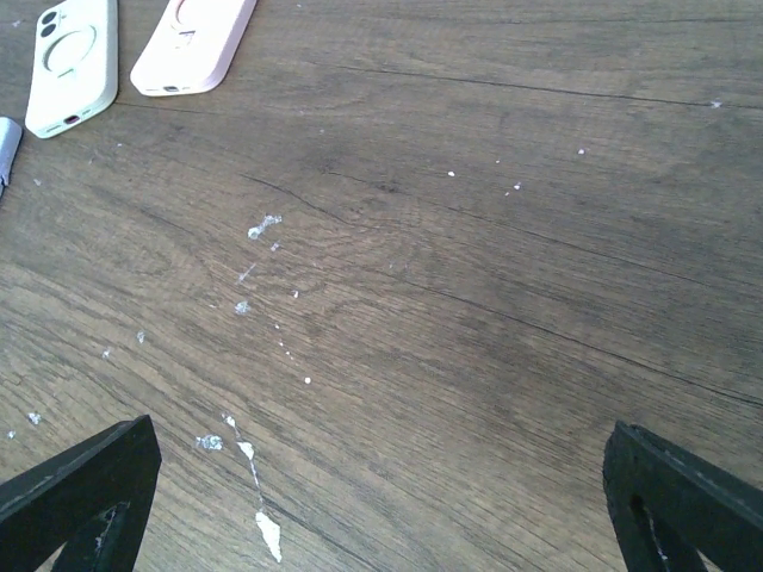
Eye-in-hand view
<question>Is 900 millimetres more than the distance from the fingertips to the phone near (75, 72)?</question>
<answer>yes</answer>
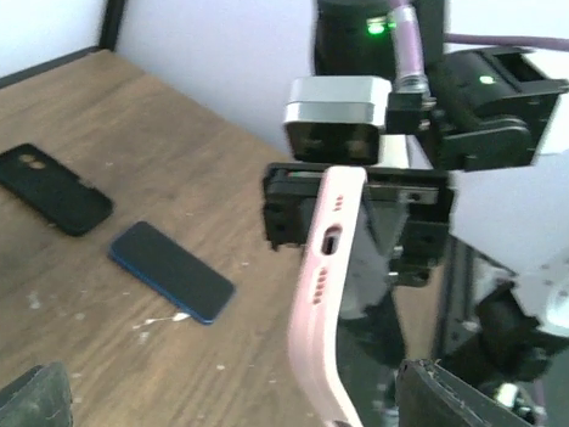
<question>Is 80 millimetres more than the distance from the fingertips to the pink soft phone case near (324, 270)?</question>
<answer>yes</answer>
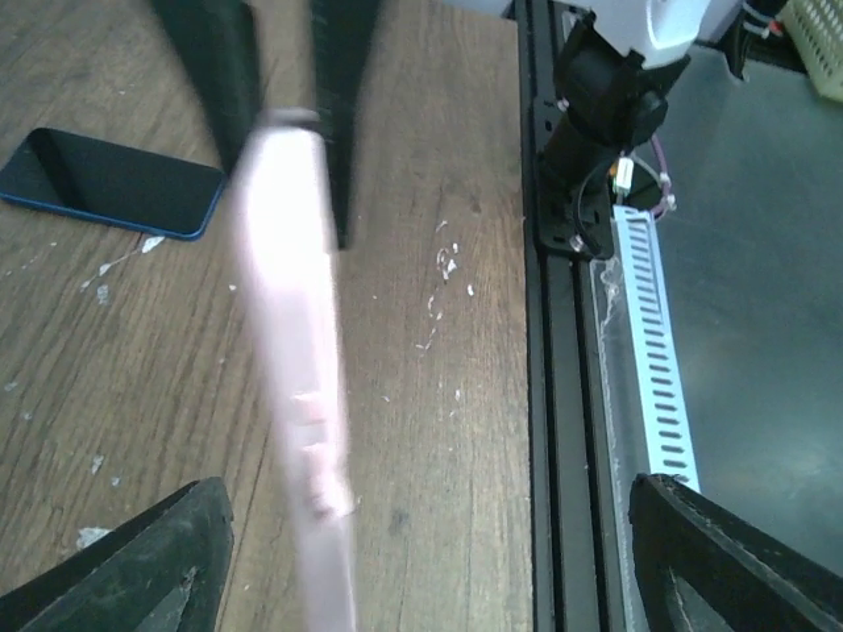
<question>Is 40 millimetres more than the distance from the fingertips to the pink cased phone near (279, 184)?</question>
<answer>no</answer>
